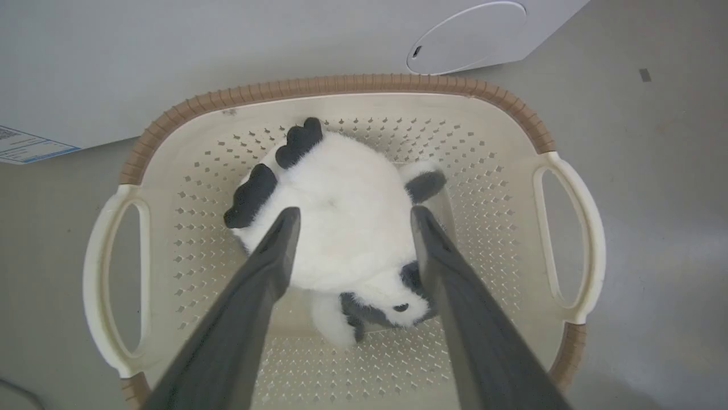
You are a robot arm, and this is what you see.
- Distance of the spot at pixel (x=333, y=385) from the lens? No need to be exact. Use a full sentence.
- The spot at pixel (x=333, y=385) lies at roughly 23 cm from the camera.
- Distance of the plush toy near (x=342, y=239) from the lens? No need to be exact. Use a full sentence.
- The plush toy near (x=342, y=239) lies at roughly 20 cm from the camera.
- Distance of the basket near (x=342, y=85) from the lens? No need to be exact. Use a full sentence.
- The basket near (x=342, y=85) lies at roughly 20 cm from the camera.
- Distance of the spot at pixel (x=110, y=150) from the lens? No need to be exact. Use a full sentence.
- The spot at pixel (x=110, y=150) lies at roughly 33 cm from the camera.
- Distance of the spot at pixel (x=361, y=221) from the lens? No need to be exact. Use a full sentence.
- The spot at pixel (x=361, y=221) lies at roughly 20 cm from the camera.
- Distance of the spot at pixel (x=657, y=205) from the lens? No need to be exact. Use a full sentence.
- The spot at pixel (x=657, y=205) lies at roughly 35 cm from the camera.
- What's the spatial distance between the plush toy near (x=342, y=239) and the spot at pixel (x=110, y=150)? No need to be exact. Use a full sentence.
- A straight line from the plush toy near (x=342, y=239) to the spot at pixel (x=110, y=150) would be 33 cm long.
